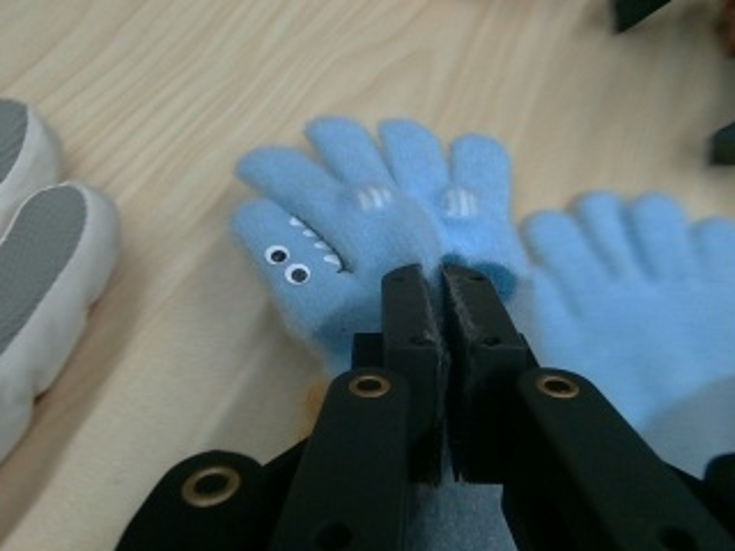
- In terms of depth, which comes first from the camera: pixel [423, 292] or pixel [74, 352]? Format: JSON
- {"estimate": "pixel [423, 292]"}
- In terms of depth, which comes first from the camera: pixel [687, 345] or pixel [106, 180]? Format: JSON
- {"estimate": "pixel [687, 345]"}
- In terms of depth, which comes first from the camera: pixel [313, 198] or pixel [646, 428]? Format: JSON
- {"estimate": "pixel [646, 428]"}
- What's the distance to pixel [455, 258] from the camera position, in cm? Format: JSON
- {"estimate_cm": 13.7}
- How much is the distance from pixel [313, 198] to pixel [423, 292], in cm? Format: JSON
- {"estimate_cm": 5.8}
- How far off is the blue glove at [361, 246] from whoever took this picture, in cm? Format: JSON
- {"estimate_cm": 12.9}
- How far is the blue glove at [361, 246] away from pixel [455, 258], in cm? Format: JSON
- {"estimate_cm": 2.7}
